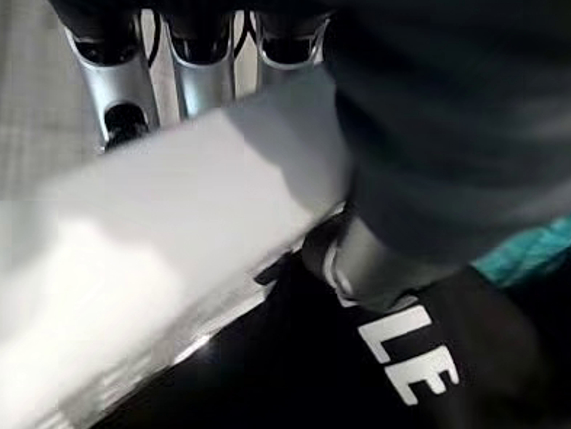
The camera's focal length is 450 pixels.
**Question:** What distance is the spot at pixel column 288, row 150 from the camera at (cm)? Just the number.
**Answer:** 8.4

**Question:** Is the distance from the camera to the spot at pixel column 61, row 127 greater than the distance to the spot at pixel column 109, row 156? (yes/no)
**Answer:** yes

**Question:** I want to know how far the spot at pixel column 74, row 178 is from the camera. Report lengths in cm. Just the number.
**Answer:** 6.9

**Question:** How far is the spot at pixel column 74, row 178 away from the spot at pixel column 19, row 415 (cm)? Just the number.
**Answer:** 3.7

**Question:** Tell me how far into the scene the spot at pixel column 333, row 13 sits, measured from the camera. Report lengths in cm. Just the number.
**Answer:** 6.7

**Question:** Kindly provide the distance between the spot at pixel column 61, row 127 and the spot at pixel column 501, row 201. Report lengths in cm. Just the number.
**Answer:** 73.7

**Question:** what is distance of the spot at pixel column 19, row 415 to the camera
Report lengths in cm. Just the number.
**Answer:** 6.7

